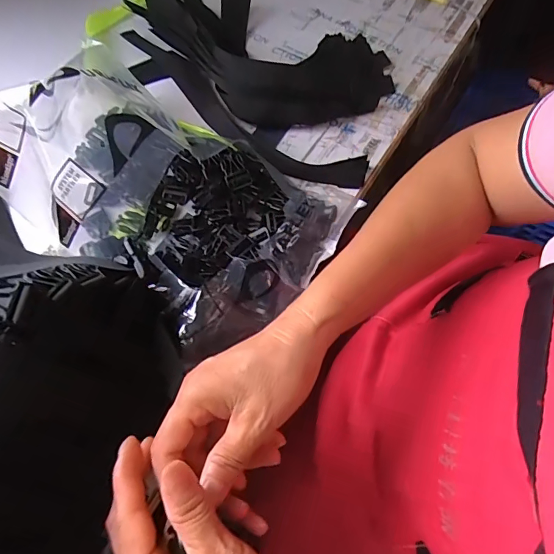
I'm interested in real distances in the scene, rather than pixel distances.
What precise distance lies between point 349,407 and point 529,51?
101.1 centimetres

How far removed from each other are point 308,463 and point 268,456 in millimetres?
187

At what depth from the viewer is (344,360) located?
1.521 feet

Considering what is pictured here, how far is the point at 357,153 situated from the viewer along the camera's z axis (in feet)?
1.772

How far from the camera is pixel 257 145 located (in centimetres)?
50.6

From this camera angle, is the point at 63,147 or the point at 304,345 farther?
the point at 63,147

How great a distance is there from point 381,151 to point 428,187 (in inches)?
8.42

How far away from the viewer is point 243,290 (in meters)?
0.404

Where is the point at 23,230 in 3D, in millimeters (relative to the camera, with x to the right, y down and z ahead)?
(-293, -54, 496)

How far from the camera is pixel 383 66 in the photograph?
594mm

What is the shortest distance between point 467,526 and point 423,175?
10.26 inches

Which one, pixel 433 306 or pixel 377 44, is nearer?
pixel 433 306

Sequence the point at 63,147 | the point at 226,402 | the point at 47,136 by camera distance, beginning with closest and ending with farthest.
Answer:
the point at 226,402, the point at 47,136, the point at 63,147

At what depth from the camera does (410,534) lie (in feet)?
1.055

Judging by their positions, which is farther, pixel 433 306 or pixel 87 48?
pixel 87 48

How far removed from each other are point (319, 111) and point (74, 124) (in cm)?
30.9

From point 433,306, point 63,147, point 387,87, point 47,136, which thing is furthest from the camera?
point 387,87

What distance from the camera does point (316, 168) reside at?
50.7cm

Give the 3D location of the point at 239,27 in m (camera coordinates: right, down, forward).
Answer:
(-0.056, -0.376, 0.636)

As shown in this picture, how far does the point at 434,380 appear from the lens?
0.341 metres

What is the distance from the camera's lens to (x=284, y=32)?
642 millimetres

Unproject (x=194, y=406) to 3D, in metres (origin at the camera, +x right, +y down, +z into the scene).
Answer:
(-0.050, 0.079, 0.258)

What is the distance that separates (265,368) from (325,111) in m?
0.409
